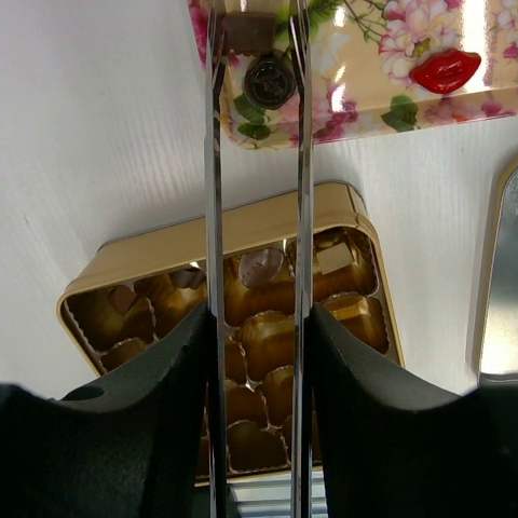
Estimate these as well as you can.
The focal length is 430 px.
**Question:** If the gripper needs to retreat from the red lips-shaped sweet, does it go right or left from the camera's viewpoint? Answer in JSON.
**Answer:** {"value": "left"}

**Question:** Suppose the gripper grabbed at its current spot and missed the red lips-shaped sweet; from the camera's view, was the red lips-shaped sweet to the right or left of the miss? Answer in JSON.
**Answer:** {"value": "right"}

